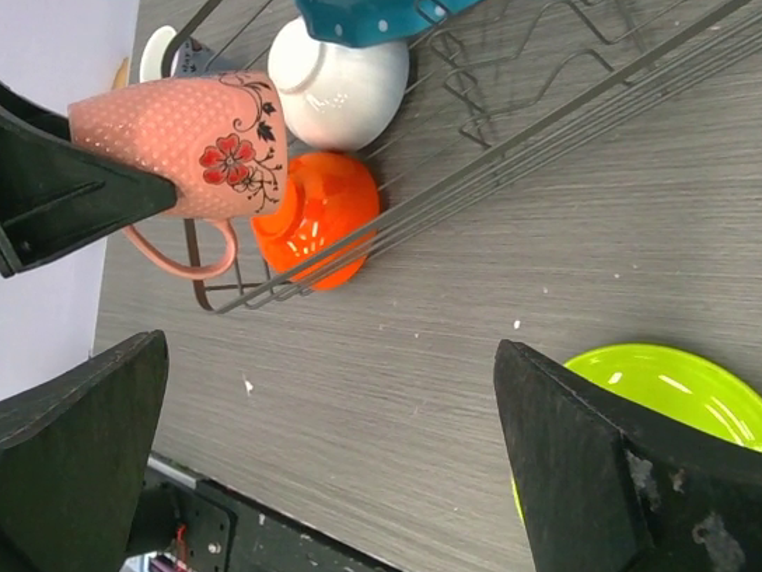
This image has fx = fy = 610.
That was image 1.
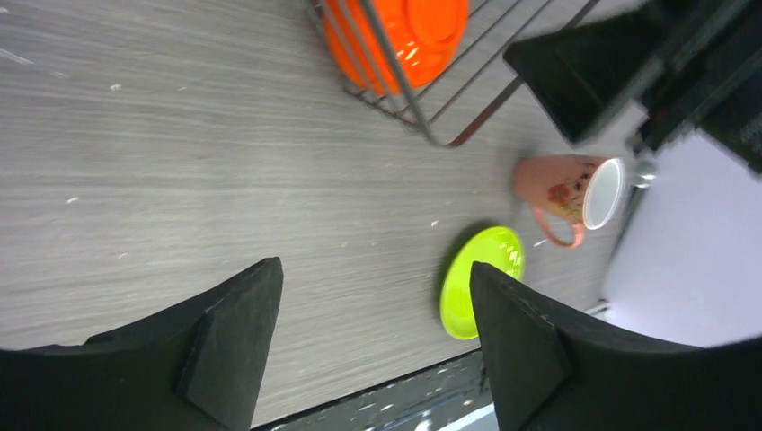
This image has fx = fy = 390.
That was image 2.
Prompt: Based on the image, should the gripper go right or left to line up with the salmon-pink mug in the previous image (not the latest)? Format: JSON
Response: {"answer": "left"}

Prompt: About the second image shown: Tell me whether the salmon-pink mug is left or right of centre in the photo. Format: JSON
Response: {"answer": "right"}

